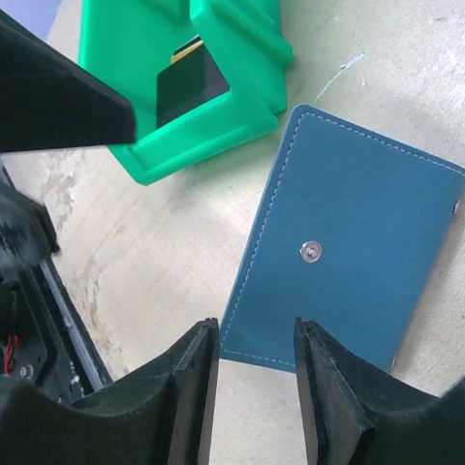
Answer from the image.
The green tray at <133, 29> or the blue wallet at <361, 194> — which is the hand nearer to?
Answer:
The blue wallet
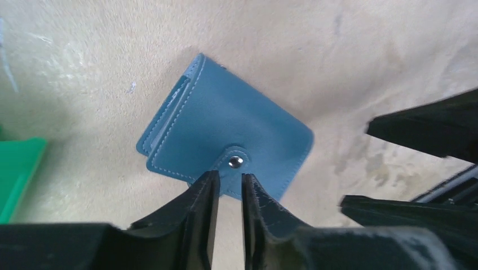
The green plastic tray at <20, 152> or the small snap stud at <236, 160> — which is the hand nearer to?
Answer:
The small snap stud
